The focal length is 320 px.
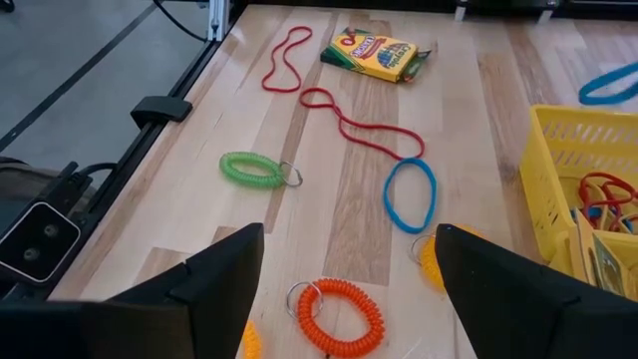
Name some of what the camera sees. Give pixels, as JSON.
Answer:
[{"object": "orange coil ring", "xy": [337, 314]}, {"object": "green coil ring", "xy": [252, 169]}]

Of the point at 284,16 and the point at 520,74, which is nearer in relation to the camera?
the point at 520,74

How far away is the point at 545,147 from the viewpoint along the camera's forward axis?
21.5cm

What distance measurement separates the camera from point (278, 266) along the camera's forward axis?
23.2 cm

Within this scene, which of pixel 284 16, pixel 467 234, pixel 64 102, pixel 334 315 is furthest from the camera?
pixel 64 102

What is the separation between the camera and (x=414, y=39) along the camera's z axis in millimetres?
413

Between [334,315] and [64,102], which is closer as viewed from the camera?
[334,315]

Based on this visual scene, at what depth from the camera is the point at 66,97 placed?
176.3 centimetres

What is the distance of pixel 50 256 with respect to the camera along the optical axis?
0.220 m

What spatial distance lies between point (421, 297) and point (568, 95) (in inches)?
11.08

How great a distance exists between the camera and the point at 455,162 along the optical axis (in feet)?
0.937

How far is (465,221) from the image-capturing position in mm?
248

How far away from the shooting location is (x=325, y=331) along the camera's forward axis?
204mm

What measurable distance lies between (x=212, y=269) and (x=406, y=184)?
22.4cm

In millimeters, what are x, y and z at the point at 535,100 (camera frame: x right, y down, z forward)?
(224, -83, 332)

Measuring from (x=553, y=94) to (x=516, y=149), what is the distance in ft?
0.333

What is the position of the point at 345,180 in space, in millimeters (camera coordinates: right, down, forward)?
(22, 0, 277)

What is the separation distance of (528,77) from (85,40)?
8.687 ft
